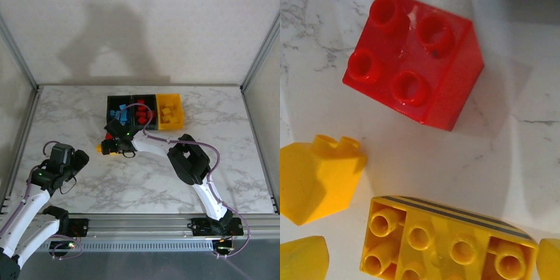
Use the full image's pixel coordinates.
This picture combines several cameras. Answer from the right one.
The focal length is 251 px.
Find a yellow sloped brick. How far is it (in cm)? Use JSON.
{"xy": [304, 181], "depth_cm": 9.3}
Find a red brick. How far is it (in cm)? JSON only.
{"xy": [415, 60], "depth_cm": 7.0}
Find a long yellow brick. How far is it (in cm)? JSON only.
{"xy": [447, 251], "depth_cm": 8.9}
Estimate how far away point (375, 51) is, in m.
0.074
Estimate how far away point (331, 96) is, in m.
0.126
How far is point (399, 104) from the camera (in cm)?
7.4
